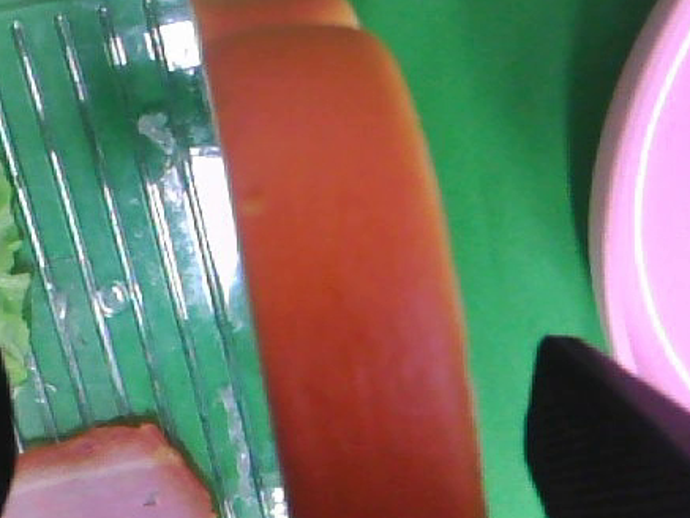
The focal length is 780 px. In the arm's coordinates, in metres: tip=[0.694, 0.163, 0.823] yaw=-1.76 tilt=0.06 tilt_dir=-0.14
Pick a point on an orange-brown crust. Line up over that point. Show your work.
Orange-brown crust: at (341, 321)
Spot straight below the gripper: (264, 208)
Offset right in the image ≈ 0.005 m
Offset up in the image ≈ 0.038 m (measured parallel to the ground, though from here the point appears below the landing spot)
Image right, in the arm's axes = (cos(yaw), sin(yaw)) = (cos(-1.76), sin(-1.76)) = (-0.188, -0.982)
Image up, in the arm's axes = (-sin(yaw), cos(yaw)) = (0.982, -0.188)
Move = offset right × image right + offset up × image up = 0.005 × (-0.188, -0.982) + 0.038 × (0.982, -0.188) = (0.036, -0.012) m
Target = tip + move = (0.694, 0.163) + (0.036, -0.012) = (0.730, 0.151) m
Length of the move = √(0.036² + (-0.012)²) = 0.038 m
Already lined up (within 0.02 m)? 0.038 ≥ 0.02, so no
